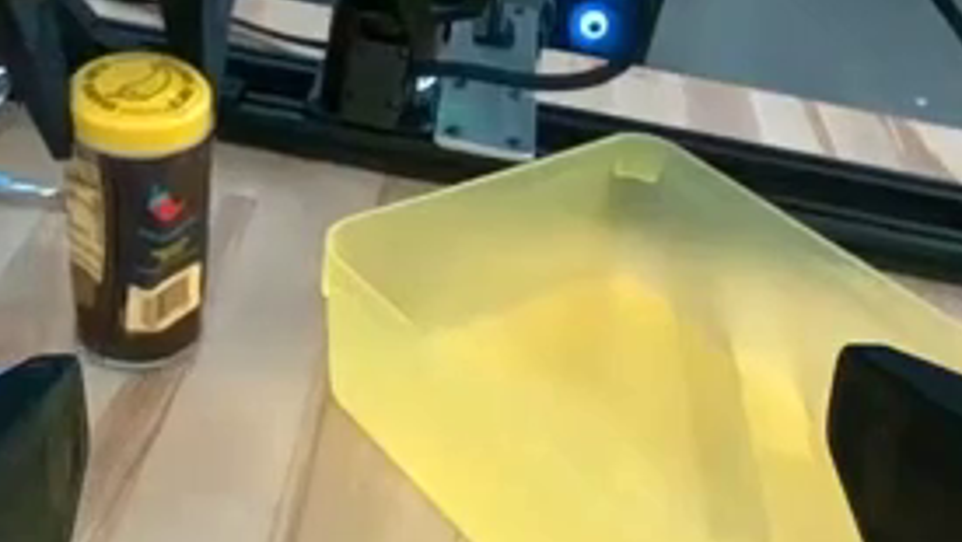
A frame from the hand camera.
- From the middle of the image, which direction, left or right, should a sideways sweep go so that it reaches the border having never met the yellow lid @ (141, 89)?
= right
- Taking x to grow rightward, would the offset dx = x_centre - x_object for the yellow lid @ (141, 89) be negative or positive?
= positive
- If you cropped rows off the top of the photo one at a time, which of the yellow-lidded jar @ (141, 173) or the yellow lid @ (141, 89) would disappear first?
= the yellow lid
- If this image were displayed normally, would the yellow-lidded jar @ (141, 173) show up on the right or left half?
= left
